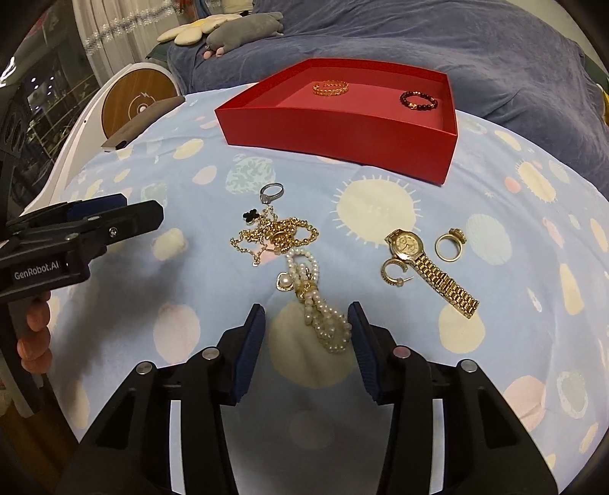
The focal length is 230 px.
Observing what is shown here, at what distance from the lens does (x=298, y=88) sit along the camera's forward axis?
0.33m

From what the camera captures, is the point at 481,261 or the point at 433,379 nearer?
the point at 433,379

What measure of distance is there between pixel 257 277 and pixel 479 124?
1.145 feet

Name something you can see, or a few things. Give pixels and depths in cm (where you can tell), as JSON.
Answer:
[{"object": "gold watch", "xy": [426, 263], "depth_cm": 13.6}, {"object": "tangled gold chain", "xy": [276, 236]}, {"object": "gold ring", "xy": [449, 246]}, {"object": "pearl bracelet", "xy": [320, 305]}, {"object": "gold hoop earring", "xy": [394, 271]}, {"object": "silver ring", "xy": [271, 191]}]

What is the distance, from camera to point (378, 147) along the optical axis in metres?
0.17

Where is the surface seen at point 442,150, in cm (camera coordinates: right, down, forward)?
(10.3, -7.2, 14.3)

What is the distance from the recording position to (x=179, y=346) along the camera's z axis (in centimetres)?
12.6

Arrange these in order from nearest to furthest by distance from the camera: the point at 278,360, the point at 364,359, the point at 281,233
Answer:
the point at 364,359
the point at 278,360
the point at 281,233

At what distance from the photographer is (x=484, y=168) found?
0.18m

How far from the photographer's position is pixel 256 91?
0.833 feet

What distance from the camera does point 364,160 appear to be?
19.0 cm

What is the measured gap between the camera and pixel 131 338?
0.428 ft

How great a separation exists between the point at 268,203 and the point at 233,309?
8.8 cm

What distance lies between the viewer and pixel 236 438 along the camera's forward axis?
0.303 ft

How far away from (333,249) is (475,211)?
4.93 inches

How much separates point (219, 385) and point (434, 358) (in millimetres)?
109

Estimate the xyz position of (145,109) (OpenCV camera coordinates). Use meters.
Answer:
(-0.428, -0.371, 0.441)

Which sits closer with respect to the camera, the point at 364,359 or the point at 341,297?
the point at 364,359
